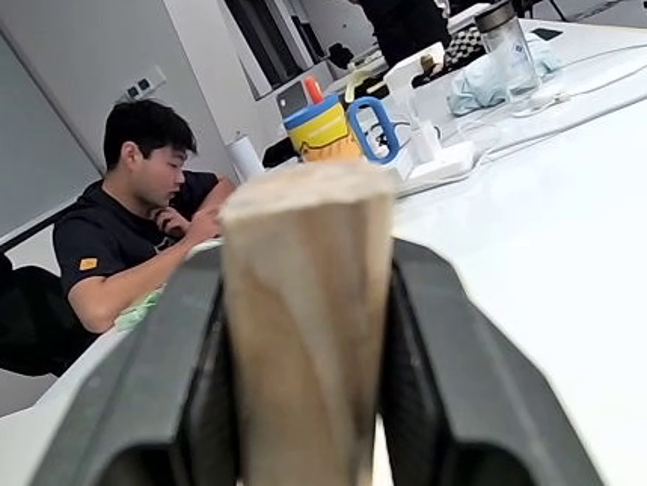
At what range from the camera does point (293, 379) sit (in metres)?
0.069

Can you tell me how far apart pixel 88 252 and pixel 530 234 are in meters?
0.897

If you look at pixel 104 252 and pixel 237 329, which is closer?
pixel 237 329

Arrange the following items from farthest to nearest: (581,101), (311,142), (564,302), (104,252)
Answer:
(104,252) → (581,101) → (311,142) → (564,302)

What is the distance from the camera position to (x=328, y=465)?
75 millimetres

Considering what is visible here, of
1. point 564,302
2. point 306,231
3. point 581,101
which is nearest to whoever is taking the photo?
point 306,231

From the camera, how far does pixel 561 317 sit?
1.171 ft

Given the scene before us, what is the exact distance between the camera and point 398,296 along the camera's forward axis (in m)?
0.069

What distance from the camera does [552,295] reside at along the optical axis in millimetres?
383

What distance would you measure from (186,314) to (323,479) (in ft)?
0.119

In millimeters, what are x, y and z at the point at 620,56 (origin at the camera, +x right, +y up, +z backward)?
(511, 323, -816)

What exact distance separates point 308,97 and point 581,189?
344 mm

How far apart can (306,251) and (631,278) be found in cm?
37.6

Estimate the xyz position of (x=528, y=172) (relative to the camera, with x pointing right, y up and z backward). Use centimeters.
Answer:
(26.4, 9.1, -60.7)

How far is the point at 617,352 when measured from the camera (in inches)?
12.11

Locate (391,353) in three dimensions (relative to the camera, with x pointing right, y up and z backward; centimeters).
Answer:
(1.0, -1.7, -7.0)

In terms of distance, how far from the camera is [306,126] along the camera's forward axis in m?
0.601

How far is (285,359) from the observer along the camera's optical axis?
6.8cm

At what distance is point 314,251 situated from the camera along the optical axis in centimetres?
6.2

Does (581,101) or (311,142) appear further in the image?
(581,101)

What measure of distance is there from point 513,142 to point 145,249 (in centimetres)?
87.5

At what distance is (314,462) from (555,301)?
0.352 metres
